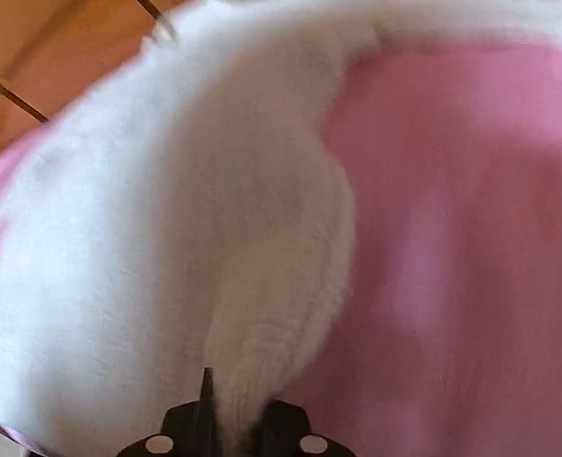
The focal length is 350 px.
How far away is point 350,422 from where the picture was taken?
0.154 metres

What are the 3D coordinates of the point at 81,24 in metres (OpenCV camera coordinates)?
(-0.307, -0.366, 0.442)

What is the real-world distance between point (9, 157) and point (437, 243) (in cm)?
88.7

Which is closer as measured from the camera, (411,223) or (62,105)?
(411,223)

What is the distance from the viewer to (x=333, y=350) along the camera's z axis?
0.573 ft

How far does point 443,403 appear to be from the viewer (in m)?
0.143

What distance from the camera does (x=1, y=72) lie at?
47.6 cm

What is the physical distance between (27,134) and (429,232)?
0.829m

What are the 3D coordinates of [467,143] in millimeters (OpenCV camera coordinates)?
(124, -60, 203)

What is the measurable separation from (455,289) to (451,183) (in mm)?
66

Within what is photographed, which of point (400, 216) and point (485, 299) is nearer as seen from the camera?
point (485, 299)

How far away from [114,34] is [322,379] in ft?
1.942

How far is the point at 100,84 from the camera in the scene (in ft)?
1.843

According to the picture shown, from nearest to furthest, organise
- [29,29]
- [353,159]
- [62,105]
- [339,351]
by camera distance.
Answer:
1. [339,351]
2. [353,159]
3. [29,29]
4. [62,105]

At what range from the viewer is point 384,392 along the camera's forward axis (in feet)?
0.512

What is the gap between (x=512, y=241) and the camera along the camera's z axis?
16.6 cm

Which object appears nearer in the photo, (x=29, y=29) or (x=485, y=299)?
(x=485, y=299)

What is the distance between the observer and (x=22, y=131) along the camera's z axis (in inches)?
24.59

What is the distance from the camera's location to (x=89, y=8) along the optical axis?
1.378 ft

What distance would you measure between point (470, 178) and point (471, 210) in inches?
0.89

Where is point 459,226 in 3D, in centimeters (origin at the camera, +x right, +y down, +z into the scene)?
(10.2, -0.5, 18.2)

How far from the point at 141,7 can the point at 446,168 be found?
1.644 feet

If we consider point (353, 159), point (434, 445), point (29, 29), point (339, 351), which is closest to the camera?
point (434, 445)
